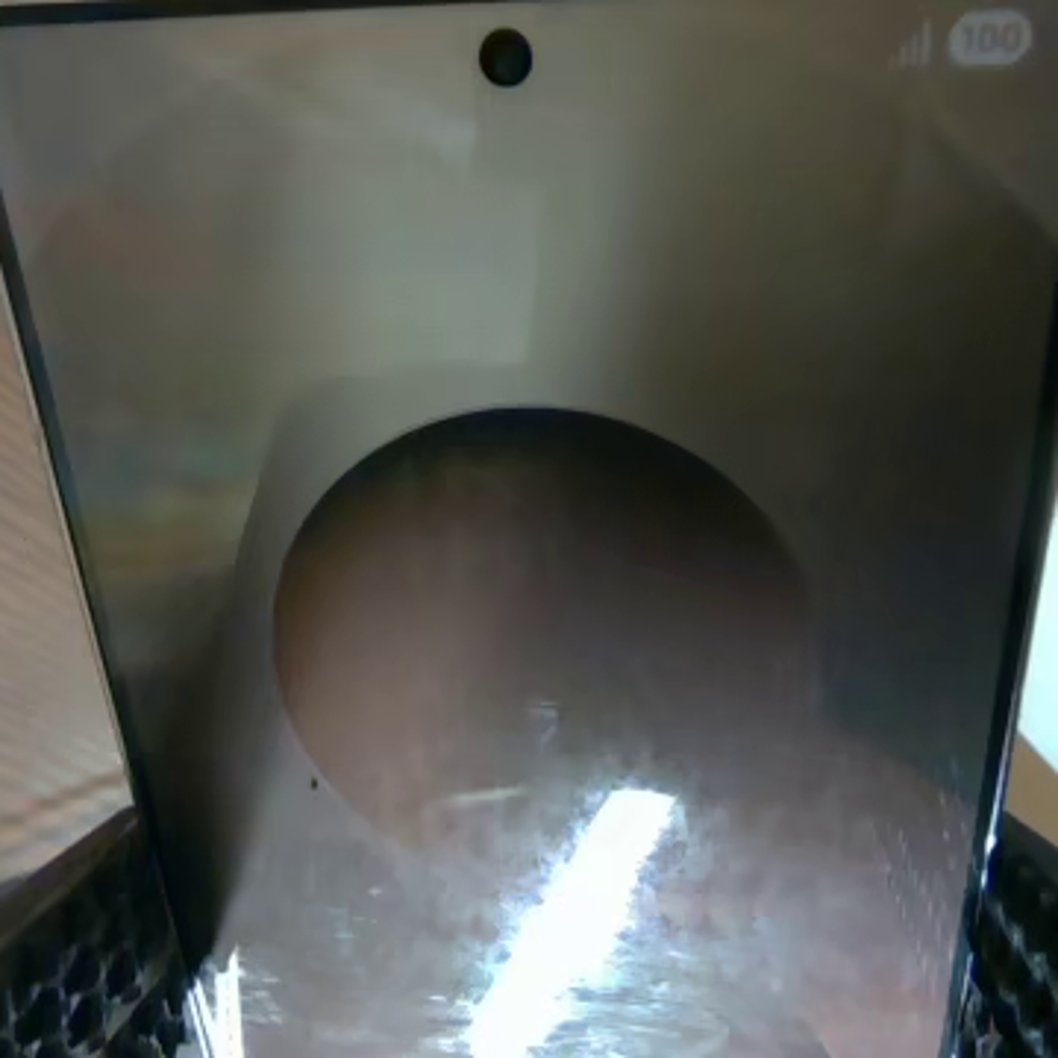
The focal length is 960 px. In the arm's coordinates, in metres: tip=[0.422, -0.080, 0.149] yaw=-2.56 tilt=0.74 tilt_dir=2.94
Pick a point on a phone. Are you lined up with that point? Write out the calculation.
Phone: pixel (545, 304)
Where the gripper would land, going straight down: (584, 867)
Error right in the picture ≈ 0.012 m, after correcting for the viewing angle (in raw pixels, the point is left of the landing spot)
Error up in the picture ≈ 0.048 m
Picture right, in the arm's axes = (cos(yaw), sin(yaw)) = (cos(-2.56), sin(-2.56)) = (-0.836, -0.549)
Picture up, in the arm's axes = (-sin(yaw), cos(yaw)) = (0.549, -0.836)
Move = error right × picture right + error up × picture up = 0.012 × (-0.836, -0.549) + 0.048 × (0.549, -0.836) = (0.016, -0.047) m
Goal = tip + move = (0.422, -0.080) + (0.016, -0.047) = (0.438, -0.127) m
Distance to move = √(0.016² + (-0.047)²) = 0.050 m
Lined up (within 0.02 m)? 0.050 ≥ 0.02, so no
